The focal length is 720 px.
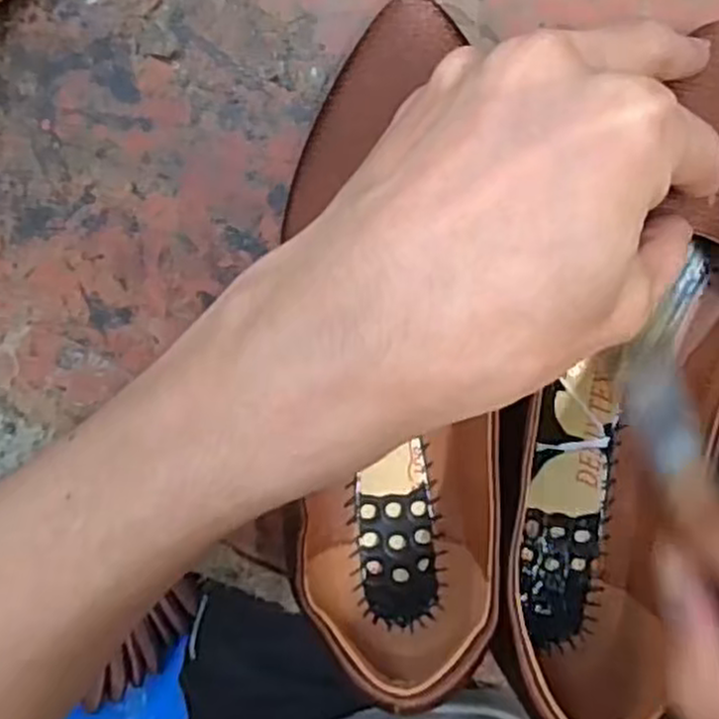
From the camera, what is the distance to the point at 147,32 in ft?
0.882

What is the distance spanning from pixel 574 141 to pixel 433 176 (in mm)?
32

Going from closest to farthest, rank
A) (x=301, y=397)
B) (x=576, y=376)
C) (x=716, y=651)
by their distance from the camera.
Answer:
1. (x=301, y=397)
2. (x=716, y=651)
3. (x=576, y=376)

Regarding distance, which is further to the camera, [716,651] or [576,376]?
[576,376]

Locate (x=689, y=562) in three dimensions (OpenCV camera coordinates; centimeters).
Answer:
(8.8, 5.1, 21.0)

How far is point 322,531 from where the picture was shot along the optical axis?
0.303 meters

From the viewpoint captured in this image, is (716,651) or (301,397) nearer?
(301,397)

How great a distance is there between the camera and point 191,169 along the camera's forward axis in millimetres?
282

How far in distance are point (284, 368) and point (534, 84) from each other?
85mm

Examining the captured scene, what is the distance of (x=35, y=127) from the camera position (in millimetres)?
282

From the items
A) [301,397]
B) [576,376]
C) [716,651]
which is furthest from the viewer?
[576,376]

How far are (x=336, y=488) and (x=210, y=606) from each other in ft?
0.570

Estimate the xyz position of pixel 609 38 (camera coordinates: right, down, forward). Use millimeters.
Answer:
(63, -82, 170)

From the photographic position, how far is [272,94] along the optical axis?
0.894 ft

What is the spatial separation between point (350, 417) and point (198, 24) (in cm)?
19.0

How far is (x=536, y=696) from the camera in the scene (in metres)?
0.255

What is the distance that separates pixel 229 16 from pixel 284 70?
1.23 inches

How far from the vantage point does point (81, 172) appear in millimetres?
286

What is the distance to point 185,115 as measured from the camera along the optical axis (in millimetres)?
276

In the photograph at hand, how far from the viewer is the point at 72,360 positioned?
0.305 metres

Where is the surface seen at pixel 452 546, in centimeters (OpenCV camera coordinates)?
(3.6, 6.8, 30.2)

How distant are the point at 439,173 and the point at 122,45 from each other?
18.0 centimetres
